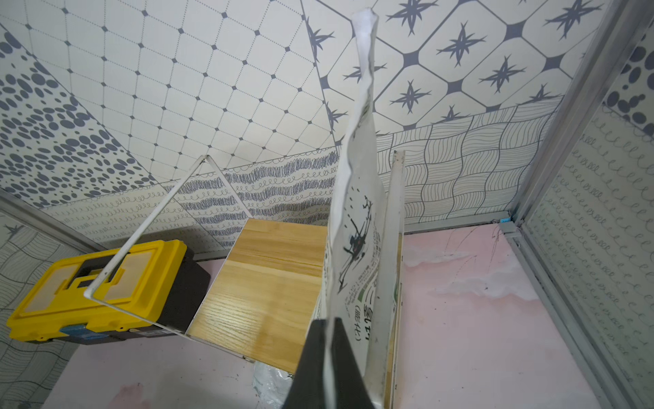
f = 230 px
Camera distance of the point at column 266, row 351? Reply in plain English.
It's roughly 29.6 cm from the lens.
need distance the point at column 290, row 265 to the point at column 266, row 351
Reply in plain English.
That's roughly 11.2 cm.
From the point at column 231, row 293, how far is the point at column 214, row 72? Reply in plain English.
Estimated: 32.3 cm.
Tell me how far into the scene the point at column 525, row 91 sits, measured from the camera. Reply in plain English.
Close to 37.1 cm.
Tell me the distance from the camera to the point at column 206, row 144. Reply in plain English.
The depth is 44.7 cm.
Tell me the distance from the camera to the point at column 214, row 72. Reply in plain English.
That's 35.6 cm.
Please report the distance between the lens and the point at column 231, row 293. Reply in plain English.
Looks like 36.0 cm.
